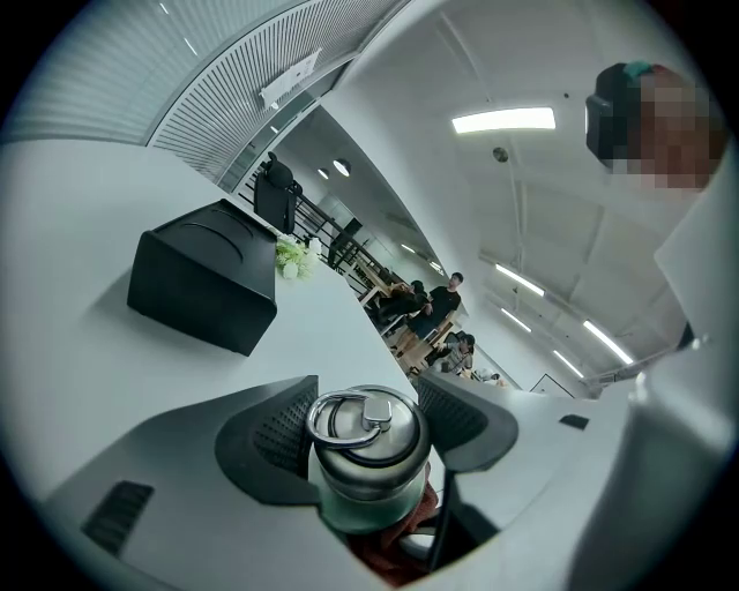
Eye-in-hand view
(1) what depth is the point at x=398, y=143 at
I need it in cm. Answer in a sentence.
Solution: The point at x=398, y=143 has a depth from the camera of 245.9 centimetres.
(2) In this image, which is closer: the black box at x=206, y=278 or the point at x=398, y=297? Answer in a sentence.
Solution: Between the black box at x=206, y=278 and the point at x=398, y=297, the lens is nearest to the black box at x=206, y=278.
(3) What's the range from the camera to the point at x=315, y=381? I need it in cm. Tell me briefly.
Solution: The point at x=315, y=381 sits 8.4 centimetres from the camera.
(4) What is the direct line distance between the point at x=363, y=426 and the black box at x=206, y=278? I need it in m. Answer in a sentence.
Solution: In the real scene, the point at x=363, y=426 and the black box at x=206, y=278 are separated by 0.158 metres, point to point.
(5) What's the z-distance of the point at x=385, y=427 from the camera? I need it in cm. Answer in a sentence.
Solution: The distance between the lens and the point at x=385, y=427 is 6.3 centimetres.
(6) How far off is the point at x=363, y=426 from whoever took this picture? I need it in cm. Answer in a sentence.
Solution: The camera sees the point at x=363, y=426 at a depth of 6.3 centimetres.
